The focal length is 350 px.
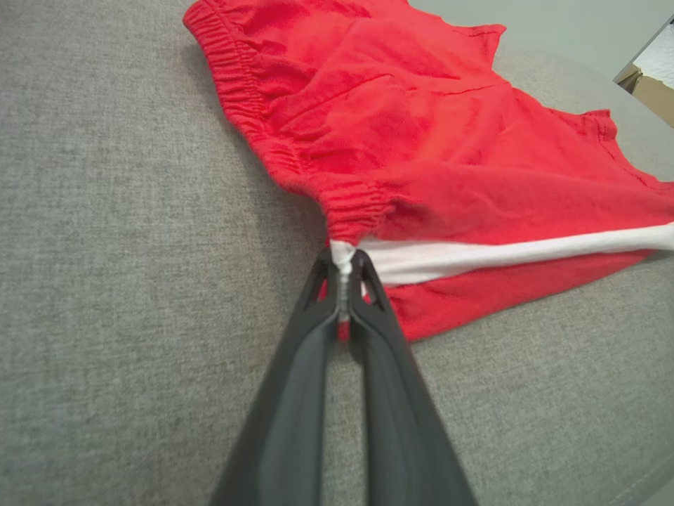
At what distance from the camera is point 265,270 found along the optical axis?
116mm

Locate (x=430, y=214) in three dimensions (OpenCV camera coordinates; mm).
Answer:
(37, -15, 137)

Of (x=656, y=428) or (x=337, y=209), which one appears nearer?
(x=337, y=209)

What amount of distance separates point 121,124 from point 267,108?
0.192ft

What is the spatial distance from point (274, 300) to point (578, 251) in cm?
16.1

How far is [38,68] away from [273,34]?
0.102 metres

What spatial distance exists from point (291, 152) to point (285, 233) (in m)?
0.036

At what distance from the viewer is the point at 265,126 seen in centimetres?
14.6

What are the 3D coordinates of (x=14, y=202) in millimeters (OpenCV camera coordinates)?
(-97, -15, 98)

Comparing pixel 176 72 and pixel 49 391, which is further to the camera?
pixel 176 72

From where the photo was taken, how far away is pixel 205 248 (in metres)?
0.112

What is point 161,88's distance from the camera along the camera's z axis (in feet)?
0.464

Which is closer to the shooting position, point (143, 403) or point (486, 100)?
point (143, 403)

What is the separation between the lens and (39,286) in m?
0.091

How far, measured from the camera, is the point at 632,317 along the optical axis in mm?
176

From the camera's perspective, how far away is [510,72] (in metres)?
0.312

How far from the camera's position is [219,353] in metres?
0.100

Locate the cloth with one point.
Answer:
(430, 155)
